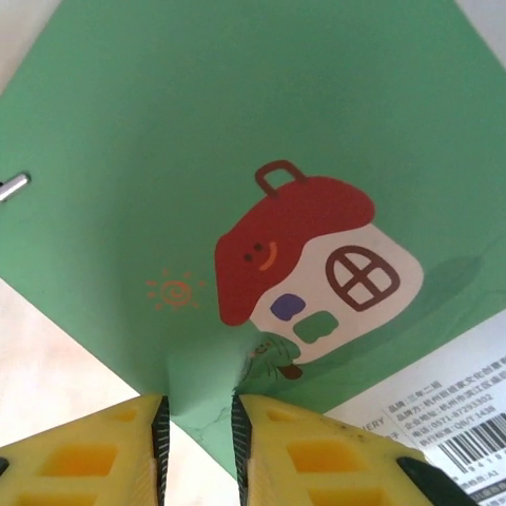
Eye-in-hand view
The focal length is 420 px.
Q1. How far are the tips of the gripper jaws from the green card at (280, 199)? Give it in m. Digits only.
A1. 0.051

